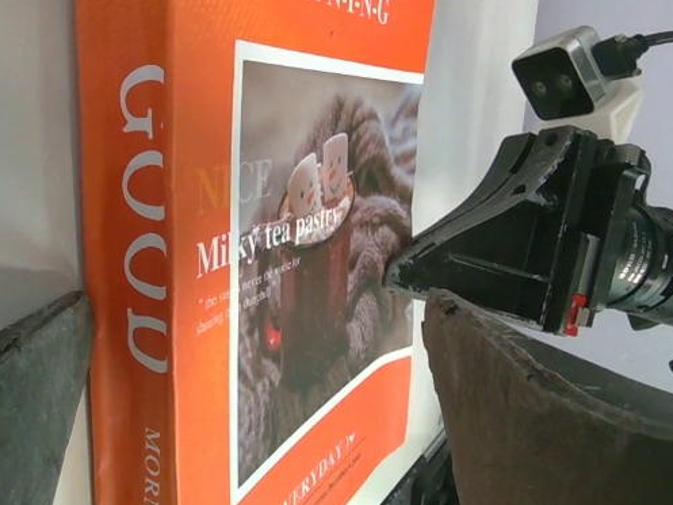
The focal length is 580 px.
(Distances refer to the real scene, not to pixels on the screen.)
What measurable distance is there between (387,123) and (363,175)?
1.16 inches

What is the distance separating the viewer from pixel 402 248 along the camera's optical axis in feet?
0.941

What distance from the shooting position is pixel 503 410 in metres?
0.107

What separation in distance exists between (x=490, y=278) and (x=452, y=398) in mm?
174

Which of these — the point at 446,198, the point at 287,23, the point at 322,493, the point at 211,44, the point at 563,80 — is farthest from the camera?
the point at 446,198

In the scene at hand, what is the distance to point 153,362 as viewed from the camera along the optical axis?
0.142 metres

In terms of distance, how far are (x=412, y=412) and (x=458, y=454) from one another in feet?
1.160

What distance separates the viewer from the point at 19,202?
0.126 meters

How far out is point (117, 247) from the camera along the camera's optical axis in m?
0.137

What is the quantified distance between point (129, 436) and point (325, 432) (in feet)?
0.345

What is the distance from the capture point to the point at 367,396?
0.907 feet

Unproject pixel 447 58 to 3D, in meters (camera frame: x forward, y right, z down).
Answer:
(0.429, 0.079, -0.140)

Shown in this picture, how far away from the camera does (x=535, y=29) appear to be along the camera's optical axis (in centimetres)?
82.4

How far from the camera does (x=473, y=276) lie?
0.295 m

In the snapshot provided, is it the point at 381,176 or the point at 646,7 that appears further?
the point at 646,7

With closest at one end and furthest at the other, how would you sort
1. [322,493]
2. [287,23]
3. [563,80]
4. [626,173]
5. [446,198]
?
1. [287,23]
2. [322,493]
3. [626,173]
4. [563,80]
5. [446,198]

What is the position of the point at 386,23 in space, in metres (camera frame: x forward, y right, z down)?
(0.229, 0.019, -0.090)

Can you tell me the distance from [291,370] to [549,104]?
0.750ft

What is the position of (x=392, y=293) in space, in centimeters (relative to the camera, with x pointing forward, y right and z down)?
(28.7, 2.6, 1.9)

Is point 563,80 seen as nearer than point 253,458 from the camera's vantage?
No

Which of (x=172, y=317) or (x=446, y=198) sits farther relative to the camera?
(x=446, y=198)

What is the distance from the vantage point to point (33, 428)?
10.5 cm

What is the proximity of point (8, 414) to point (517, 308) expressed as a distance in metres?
0.252
